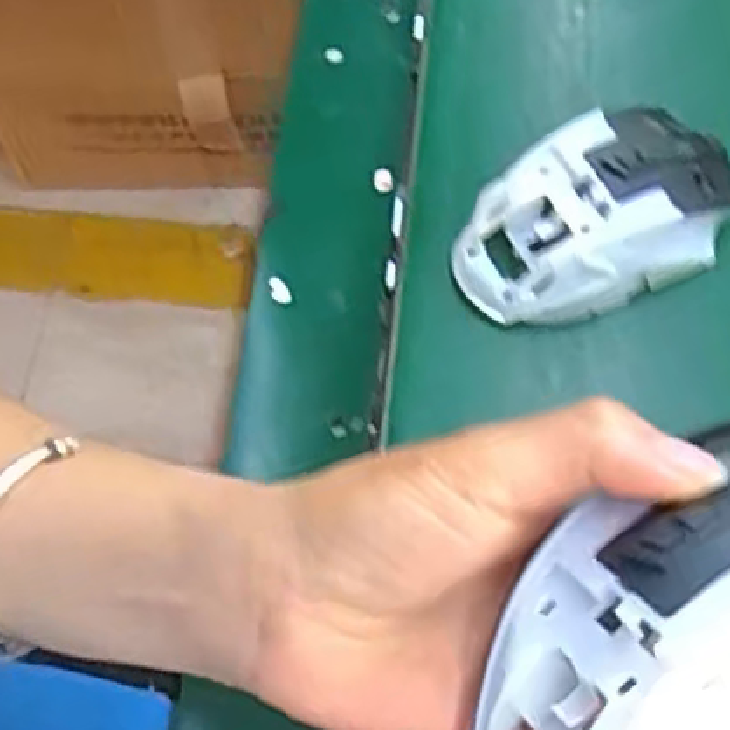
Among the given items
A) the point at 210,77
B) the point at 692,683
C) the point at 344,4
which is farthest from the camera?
the point at 210,77

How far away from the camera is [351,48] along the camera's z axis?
447mm

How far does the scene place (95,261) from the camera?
4.022 feet

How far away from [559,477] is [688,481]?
0.028 m

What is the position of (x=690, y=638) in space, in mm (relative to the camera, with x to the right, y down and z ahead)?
(64, 54, 206)

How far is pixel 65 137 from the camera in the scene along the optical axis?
3.851 feet

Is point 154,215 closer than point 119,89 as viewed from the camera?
No

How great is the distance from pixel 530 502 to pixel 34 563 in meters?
0.137

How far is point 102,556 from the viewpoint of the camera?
277mm

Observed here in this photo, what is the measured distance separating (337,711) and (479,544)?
0.057 metres

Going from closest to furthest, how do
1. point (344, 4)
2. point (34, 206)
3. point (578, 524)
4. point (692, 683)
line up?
point (692, 683) → point (578, 524) → point (344, 4) → point (34, 206)

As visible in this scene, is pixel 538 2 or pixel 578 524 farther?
pixel 538 2

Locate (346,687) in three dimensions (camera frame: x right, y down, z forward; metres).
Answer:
(-0.004, 0.077, 0.257)

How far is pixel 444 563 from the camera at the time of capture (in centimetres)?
24.2

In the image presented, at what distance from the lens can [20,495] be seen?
11.66 inches

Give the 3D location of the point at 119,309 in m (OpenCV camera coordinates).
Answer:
(-0.277, -0.063, 1.234)

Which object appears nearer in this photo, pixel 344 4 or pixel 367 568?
pixel 367 568

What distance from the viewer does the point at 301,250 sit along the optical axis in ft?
1.344

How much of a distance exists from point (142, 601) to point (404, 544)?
76 mm

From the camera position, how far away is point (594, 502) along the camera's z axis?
9.42 inches

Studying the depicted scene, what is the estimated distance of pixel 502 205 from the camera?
390 millimetres

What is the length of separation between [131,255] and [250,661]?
39.80 inches

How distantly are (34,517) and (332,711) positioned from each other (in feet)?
0.316
